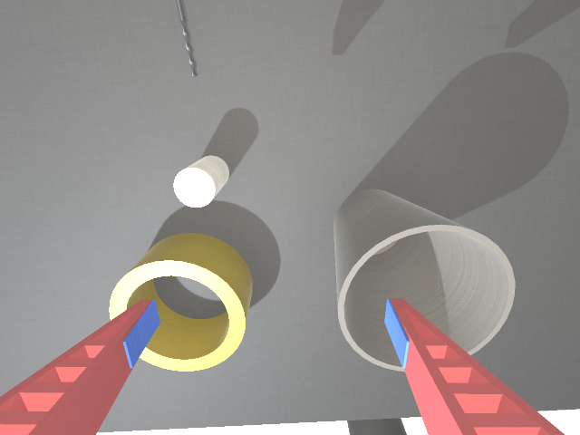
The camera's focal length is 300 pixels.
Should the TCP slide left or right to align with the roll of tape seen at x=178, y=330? Left
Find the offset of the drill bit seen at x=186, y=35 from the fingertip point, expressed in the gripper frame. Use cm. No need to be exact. 6cm left; 11cm up; 14cm forward
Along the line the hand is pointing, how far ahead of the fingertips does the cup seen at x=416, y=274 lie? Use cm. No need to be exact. Approx. 10cm
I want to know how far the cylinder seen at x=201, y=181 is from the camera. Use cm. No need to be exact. Approx. 19cm
